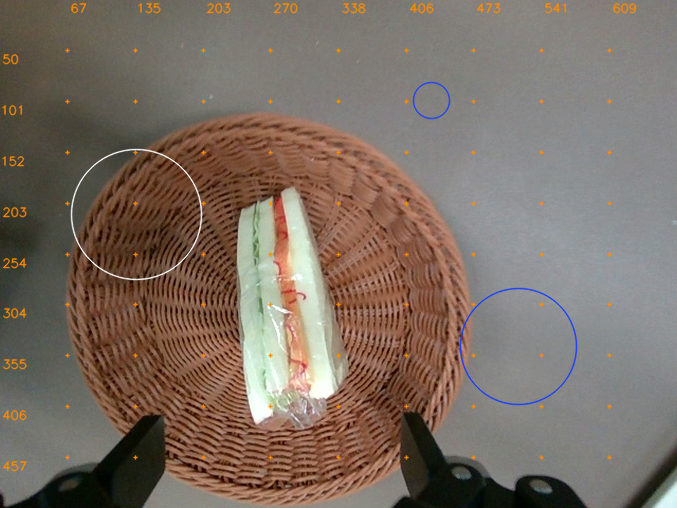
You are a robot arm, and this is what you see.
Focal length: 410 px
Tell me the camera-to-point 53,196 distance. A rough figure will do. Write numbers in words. Thirty-four centimetres.
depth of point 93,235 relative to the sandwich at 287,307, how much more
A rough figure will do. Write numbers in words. Four centimetres.
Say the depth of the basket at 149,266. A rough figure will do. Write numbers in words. Thirty-three centimetres.
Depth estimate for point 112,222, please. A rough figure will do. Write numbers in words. Twenty-nine centimetres.
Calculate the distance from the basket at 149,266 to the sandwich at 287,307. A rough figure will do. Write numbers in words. Fifteen centimetres.
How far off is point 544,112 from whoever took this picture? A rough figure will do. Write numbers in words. Thirty centimetres.
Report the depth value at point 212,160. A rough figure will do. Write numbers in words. Twenty-nine centimetres.
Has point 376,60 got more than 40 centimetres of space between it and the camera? No.
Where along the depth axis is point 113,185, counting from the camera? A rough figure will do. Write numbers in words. Twenty-eight centimetres.
